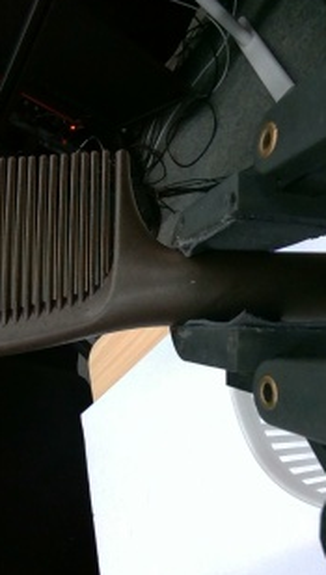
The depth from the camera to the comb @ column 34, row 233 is 0.089m.
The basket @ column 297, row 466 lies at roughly 0.175m from the camera.
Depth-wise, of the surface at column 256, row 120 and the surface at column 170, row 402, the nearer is the surface at column 170, row 402.
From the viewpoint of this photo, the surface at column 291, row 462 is 0.177m away.
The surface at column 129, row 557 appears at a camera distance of 0.361m.
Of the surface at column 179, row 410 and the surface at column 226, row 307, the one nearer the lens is the surface at column 226, row 307.
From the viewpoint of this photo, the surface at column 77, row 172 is 0.090m away.
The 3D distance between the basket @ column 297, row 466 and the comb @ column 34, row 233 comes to 0.154m.
